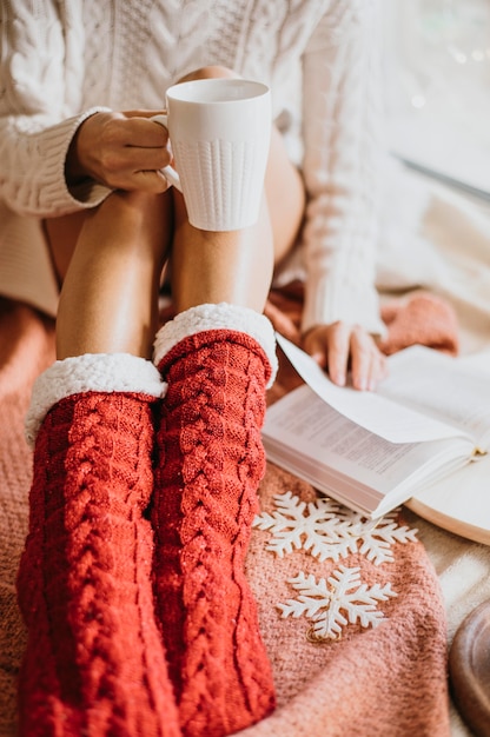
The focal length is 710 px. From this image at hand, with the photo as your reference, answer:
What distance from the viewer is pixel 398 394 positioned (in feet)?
2.92

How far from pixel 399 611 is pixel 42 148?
0.60 metres

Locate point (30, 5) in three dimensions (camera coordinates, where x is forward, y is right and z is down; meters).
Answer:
(0.81, -0.25, -0.41)

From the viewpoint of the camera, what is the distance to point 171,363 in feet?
2.20

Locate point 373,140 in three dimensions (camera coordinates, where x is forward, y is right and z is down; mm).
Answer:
(1024, 187, -330)

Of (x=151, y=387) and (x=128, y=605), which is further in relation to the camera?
(x=151, y=387)

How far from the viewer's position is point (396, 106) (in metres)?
1.62

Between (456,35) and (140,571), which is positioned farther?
(456,35)

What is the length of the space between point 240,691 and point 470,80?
1387mm

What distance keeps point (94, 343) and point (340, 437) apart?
0.31 m

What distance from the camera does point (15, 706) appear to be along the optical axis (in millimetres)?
558

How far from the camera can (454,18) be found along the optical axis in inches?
57.3

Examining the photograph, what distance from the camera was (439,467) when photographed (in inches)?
30.6

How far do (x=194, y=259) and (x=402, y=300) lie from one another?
1.94ft

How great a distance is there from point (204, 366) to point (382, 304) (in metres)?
0.62

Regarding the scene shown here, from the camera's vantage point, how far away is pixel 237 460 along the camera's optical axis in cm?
63

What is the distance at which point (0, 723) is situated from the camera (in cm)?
55

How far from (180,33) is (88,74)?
0.42 feet

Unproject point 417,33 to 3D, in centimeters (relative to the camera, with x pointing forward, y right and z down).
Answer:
(152, 37, -72)

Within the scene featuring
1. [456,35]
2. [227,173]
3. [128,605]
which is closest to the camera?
[128,605]

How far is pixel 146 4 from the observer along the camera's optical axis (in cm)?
85

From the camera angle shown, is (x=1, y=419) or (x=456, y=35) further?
(x=456, y=35)

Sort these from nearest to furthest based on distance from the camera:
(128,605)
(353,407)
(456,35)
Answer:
(128,605), (353,407), (456,35)
